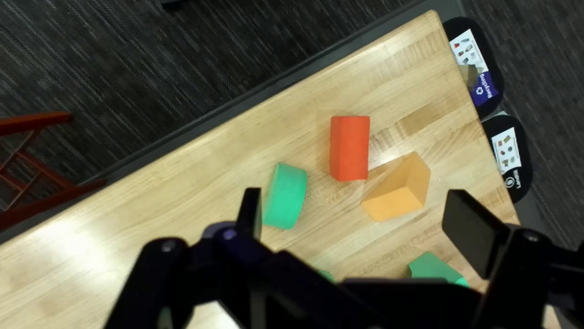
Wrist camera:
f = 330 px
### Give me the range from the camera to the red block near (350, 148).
0.386m

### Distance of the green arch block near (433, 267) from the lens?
0.440m

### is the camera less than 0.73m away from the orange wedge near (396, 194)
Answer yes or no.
yes

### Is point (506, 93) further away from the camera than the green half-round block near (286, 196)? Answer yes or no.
yes

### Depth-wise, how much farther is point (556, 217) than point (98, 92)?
0.522m

